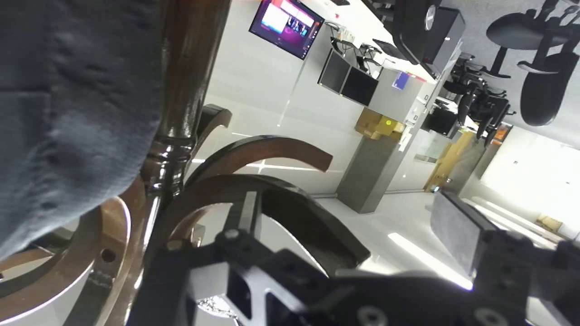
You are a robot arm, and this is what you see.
Prompt: How far off is the spot at pixel <166, 15> from whoever took this picture?
Response: The camera sees the spot at pixel <166, 15> at a depth of 0.17m.

Prompt: how far away is the spot at pixel <281, 39> from the camera in this shot
Response: Along the camera's viewing axis, the spot at pixel <281, 39> is 2.38m out.

Prompt: please estimate depth for the spot at pixel <471, 18>
Response: The distance between the lens and the spot at pixel <471, 18> is 3.38m.

Prompt: Depth to the spot at pixel <382, 69>, please.
Response: The camera's distance to the spot at pixel <382, 69> comes out to 3.93m.

Prompt: Straight-line distance, the spot at pixel <345, 141> to the spot at pixel <376, 88>?
Response: The 3D distance between the spot at pixel <345, 141> and the spot at pixel <376, 88> comes to 0.82m.

Prompt: What's the z-distance of the spot at pixel <345, 141> from the camera?
Response: The image puts the spot at pixel <345, 141> at a depth of 4.38m.

Prompt: Find the distance between the spot at pixel <376, 88> and the camera.
Response: In this image, the depth of the spot at pixel <376, 88> is roughly 3.97m.

Prompt: What's the range from the camera to the spot at pixel <456, 29>?
Response: In camera coordinates, the spot at pixel <456, 29> has a depth of 3.46m.

